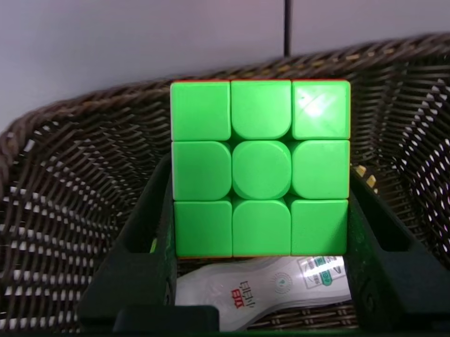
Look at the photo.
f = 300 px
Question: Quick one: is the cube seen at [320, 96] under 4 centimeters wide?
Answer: yes

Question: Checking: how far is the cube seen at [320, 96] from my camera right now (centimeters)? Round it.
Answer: about 9 centimeters

